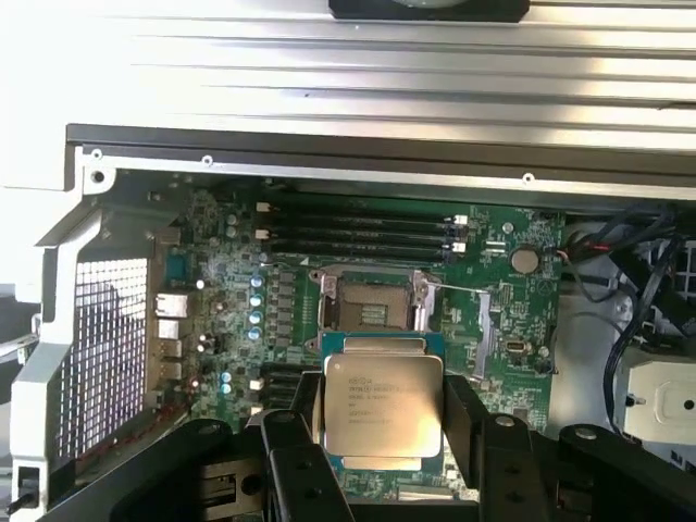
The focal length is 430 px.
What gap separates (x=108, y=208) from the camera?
21.4 centimetres

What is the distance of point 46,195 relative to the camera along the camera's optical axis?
0.19m

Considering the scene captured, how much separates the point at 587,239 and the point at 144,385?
1.158ft

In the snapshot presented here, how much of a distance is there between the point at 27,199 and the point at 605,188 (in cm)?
25.7

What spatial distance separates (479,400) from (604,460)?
3.9 centimetres

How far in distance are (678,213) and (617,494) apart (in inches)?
11.40

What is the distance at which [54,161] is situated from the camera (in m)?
0.19

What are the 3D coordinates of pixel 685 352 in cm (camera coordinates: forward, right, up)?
(26.6, 21.3, -5.5)

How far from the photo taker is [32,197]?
0.636 ft

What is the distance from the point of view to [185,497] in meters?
0.09

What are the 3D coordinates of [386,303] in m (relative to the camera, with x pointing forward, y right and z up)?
(0.336, 0.031, -0.030)

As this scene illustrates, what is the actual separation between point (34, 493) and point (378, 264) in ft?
0.80

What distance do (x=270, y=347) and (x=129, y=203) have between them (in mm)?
159

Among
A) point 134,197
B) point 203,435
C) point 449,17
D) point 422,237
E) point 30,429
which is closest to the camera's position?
point 203,435

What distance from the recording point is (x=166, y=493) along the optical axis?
8.4 cm

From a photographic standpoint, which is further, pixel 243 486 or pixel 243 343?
pixel 243 343

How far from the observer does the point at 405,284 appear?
33.5 cm

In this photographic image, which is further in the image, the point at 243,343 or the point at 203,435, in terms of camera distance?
the point at 243,343

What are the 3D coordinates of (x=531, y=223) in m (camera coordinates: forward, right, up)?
(0.330, 0.143, 0.033)

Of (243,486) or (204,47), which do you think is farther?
(204,47)

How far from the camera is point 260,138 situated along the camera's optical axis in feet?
0.61

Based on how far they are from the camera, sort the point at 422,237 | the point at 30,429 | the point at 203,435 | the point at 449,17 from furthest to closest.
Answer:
the point at 422,237 > the point at 30,429 > the point at 449,17 > the point at 203,435

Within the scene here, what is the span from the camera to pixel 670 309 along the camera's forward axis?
0.30 metres
